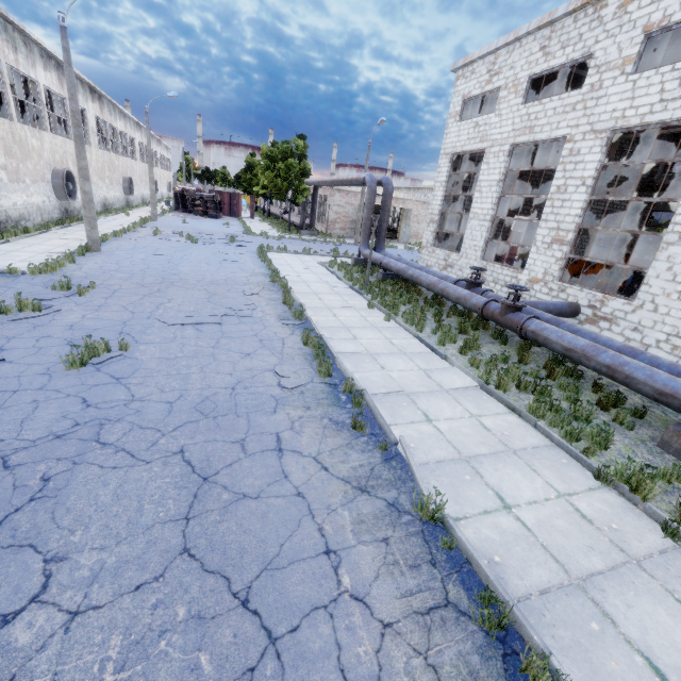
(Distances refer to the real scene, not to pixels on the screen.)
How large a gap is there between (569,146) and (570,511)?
13554 mm

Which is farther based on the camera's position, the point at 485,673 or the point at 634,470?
the point at 634,470

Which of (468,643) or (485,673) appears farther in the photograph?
(468,643)

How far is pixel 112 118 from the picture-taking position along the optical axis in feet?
111

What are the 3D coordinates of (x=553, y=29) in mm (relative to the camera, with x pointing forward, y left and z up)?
(13242, -8297, 12104)

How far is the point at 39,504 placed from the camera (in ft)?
12.7

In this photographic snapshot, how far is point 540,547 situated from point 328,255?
71.6ft

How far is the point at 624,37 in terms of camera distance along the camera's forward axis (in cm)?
1095

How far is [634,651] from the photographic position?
322cm

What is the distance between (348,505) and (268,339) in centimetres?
549

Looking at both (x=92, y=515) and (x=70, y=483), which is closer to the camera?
(x=92, y=515)

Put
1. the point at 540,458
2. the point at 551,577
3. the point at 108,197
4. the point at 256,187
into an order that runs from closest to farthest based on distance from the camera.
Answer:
the point at 551,577 → the point at 540,458 → the point at 108,197 → the point at 256,187

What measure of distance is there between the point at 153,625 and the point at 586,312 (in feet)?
46.9

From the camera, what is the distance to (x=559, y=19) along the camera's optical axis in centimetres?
1295

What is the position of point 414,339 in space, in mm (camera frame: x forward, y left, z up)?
(10391, -2257, 16)

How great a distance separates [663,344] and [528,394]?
5.69 meters

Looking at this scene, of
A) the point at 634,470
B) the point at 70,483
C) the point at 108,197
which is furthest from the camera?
the point at 108,197

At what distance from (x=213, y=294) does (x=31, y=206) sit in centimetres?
1571

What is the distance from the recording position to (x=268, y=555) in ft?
11.9

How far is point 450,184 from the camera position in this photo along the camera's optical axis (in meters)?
20.3

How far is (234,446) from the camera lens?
512cm

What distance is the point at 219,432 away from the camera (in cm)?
538

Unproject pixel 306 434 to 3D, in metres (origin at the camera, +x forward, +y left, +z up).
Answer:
(5.59, 0.55, -1.55)
